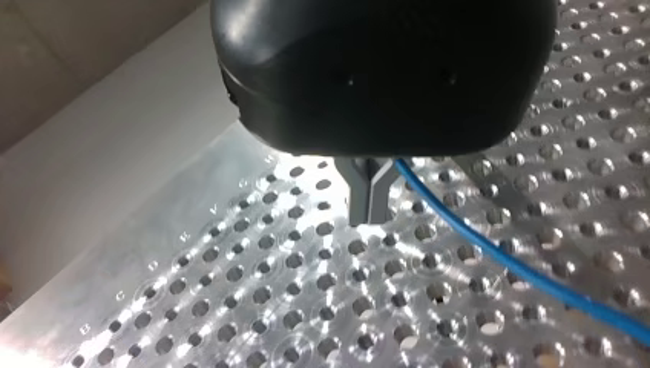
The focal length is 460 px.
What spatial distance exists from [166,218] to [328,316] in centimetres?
11.7

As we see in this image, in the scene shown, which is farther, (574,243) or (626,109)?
(626,109)

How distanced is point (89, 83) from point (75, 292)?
231.0 cm

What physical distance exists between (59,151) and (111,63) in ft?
1.99

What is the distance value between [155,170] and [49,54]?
993 millimetres

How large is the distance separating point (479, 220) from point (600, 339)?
0.195 feet

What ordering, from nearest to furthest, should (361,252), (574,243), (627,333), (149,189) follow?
(627,333) < (574,243) < (361,252) < (149,189)

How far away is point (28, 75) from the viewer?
2031mm

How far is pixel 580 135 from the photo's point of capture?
196 mm

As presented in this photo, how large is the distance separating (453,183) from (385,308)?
0.07m

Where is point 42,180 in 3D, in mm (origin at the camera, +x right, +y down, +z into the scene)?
(-1078, -69, 1748)

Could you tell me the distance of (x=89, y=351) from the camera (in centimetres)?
20.4

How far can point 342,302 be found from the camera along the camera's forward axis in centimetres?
18.1

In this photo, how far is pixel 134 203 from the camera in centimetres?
146.6

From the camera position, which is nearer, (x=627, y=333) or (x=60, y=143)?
(x=627, y=333)

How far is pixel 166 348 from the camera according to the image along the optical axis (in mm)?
193

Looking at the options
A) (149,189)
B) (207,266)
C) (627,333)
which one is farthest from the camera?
(149,189)

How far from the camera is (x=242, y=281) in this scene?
203 millimetres

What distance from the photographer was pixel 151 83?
203.0cm

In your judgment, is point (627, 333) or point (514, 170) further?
point (514, 170)

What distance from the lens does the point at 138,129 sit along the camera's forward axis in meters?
1.78

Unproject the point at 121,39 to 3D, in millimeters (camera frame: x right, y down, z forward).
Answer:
(-1008, -771, 2261)

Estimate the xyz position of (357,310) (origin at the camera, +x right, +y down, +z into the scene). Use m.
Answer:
(0.010, 0.043, 0.177)
